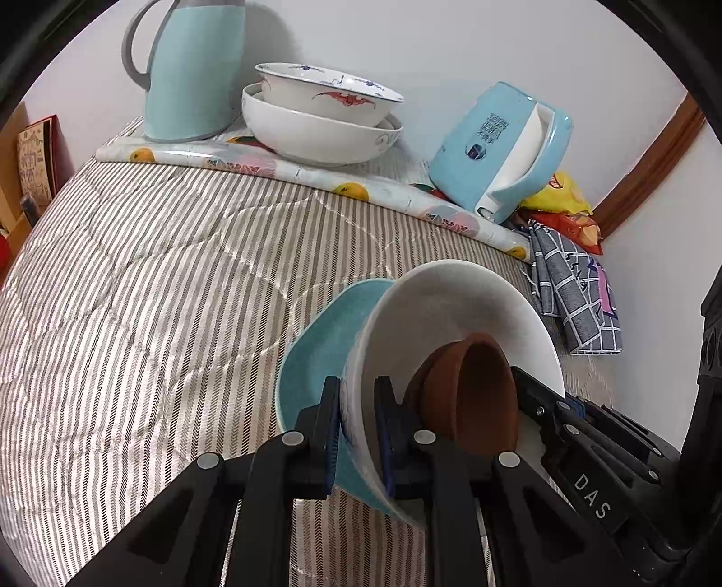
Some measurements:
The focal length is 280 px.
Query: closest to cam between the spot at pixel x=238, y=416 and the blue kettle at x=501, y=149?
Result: the spot at pixel x=238, y=416
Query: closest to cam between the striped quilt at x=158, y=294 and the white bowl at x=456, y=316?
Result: the white bowl
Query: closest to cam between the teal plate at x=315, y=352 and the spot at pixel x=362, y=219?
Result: the teal plate at x=315, y=352
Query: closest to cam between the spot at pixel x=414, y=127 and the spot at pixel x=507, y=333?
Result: the spot at pixel x=507, y=333
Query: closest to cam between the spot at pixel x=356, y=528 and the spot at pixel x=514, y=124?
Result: the spot at pixel x=356, y=528
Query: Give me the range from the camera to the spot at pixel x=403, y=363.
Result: 13.1 cm
